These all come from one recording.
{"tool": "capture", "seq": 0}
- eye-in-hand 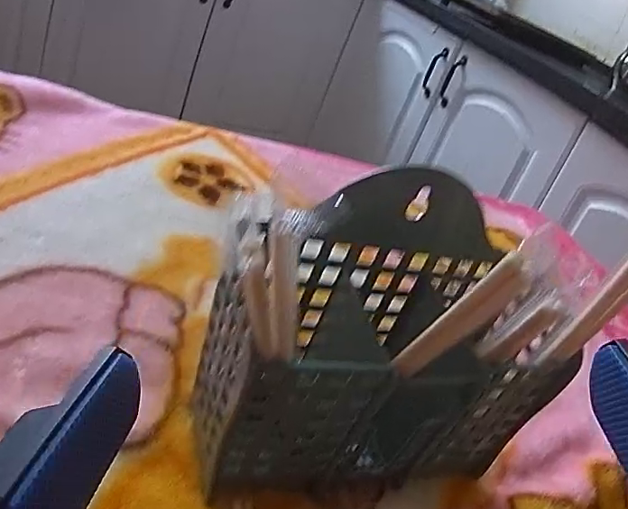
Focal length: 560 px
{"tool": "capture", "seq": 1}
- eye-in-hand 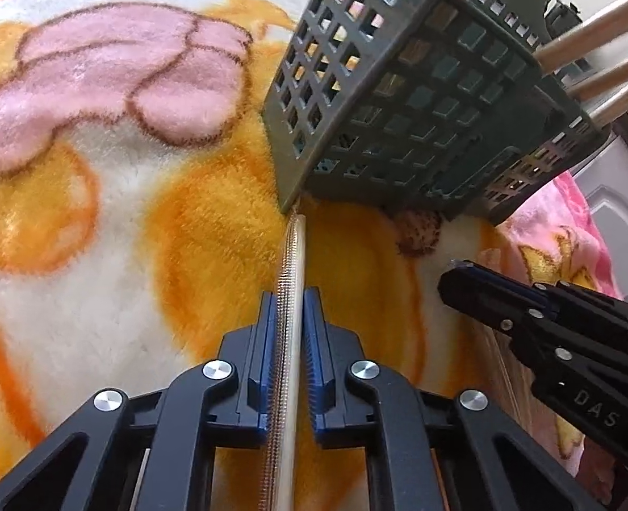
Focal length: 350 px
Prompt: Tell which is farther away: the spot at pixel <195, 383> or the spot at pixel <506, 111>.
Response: The spot at pixel <506, 111> is more distant.

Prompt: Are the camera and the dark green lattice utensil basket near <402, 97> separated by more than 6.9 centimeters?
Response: Yes

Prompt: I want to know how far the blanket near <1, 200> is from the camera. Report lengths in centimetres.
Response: 8.6 centimeters.

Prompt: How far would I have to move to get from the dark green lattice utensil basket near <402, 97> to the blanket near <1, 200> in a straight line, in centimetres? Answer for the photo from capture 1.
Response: 14.6 centimeters or so.

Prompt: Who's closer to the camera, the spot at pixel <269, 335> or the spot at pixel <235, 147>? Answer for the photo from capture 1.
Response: The spot at pixel <269, 335> is closest.

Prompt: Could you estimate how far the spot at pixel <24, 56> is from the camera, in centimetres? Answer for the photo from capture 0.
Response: 118.0 centimeters.

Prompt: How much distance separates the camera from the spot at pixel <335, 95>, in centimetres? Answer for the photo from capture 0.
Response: The depth is 157.9 centimeters.

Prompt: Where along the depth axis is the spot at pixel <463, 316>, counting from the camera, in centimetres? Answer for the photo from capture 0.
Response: Close to 18.5 centimeters.

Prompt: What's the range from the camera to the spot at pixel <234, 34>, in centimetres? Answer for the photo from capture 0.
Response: That's 137.1 centimeters.

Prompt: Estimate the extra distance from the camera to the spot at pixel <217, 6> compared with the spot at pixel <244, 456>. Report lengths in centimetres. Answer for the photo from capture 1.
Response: Just about 11.2 centimeters.

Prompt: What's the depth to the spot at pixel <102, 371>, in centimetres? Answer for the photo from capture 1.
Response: Somewhere near 8.5 centimeters.

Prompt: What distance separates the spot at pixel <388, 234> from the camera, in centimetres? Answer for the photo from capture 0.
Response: I'd say 27.1 centimeters.

